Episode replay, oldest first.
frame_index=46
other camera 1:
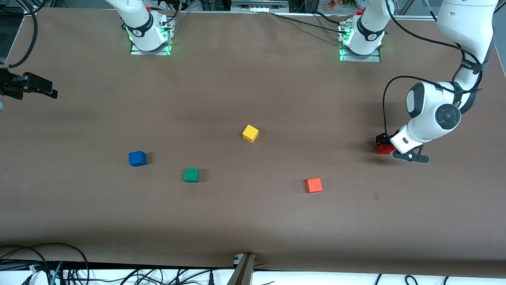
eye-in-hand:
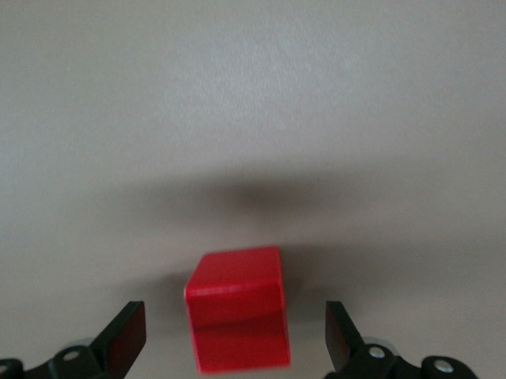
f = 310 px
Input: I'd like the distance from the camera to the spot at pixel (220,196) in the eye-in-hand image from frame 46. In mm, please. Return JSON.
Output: {"estimate_mm": 187}
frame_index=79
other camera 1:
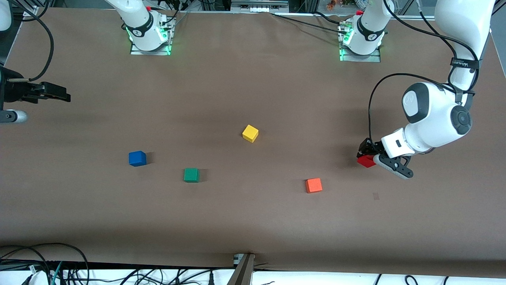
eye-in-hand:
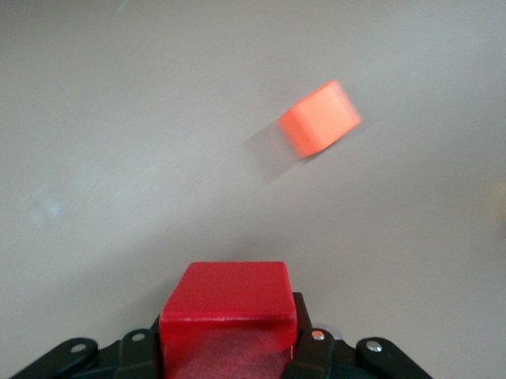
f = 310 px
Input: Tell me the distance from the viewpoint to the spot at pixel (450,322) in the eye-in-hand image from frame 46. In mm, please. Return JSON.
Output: {"estimate_mm": 197}
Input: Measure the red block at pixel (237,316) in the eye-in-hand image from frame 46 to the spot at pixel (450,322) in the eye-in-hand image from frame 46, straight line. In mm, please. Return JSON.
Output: {"estimate_mm": 145}
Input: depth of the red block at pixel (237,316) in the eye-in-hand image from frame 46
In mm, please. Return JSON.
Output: {"estimate_mm": 152}
